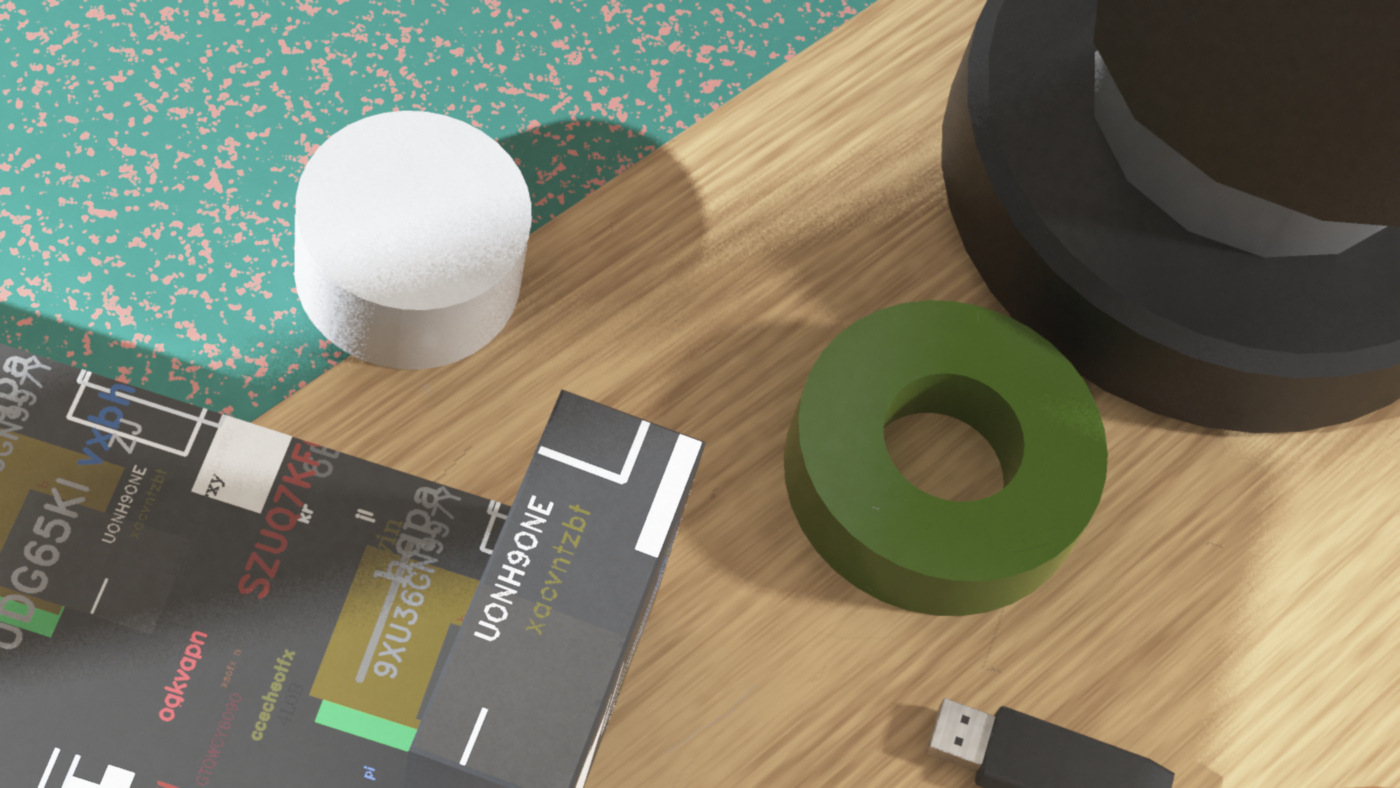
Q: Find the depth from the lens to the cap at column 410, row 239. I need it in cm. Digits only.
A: 57.0
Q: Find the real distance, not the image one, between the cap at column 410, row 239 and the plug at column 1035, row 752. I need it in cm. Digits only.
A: 17.5
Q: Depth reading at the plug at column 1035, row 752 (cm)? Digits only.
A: 55.5
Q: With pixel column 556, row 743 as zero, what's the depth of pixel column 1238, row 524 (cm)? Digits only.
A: 13.3
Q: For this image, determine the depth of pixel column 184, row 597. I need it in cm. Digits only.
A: 52.8
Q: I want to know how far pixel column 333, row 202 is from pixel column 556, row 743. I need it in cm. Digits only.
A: 15.9
